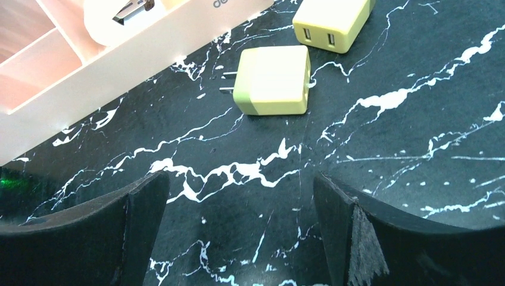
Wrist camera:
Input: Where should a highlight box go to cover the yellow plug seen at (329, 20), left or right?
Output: Right
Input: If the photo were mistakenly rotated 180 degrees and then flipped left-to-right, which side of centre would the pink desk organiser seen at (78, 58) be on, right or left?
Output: Left
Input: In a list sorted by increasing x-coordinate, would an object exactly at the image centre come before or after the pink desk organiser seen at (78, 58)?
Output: After
